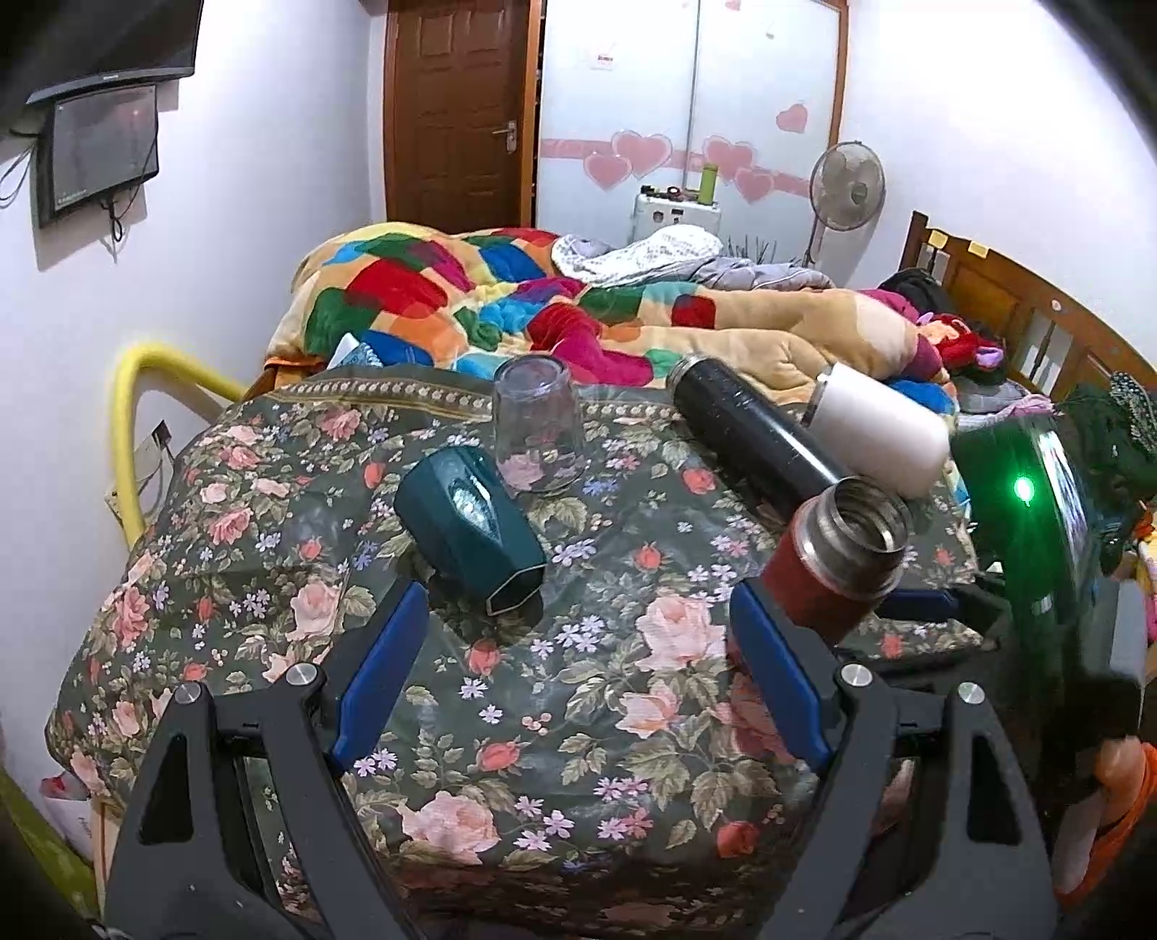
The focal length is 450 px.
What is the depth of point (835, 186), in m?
1.275
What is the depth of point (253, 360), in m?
1.276
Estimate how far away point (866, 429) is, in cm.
30.8
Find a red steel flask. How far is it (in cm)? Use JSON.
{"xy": [843, 561], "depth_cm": 14.8}
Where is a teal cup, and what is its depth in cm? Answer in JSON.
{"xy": [471, 527], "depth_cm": 22.6}
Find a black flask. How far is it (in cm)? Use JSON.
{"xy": [753, 433], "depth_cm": 30.8}
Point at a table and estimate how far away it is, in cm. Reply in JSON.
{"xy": [579, 738], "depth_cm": 19.5}
